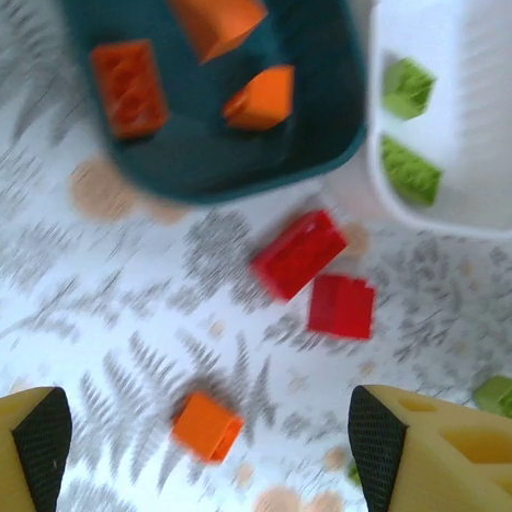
Asked to hand over the left-hand one of the two as seen in the picture, which would you give, the orange lego at column 125, row 68 or the orange brick at column 261, row 105? The orange lego.
Seen from the wrist camera, if a straight sideways move brings the gripper against the orange lego at column 125, row 68, which side of the orange lego at column 125, row 68, right or left, stays untouched? Left.
From the middle of the image, which direction, right or left, should a sideways sweep go so that it meets the white container at column 478, row 35 on its way to the border? Right.
Which way, left or right, should the view swing so the shot moves off the orange brick at column 261, row 105 and onto the green lego at column 408, row 89? Right.
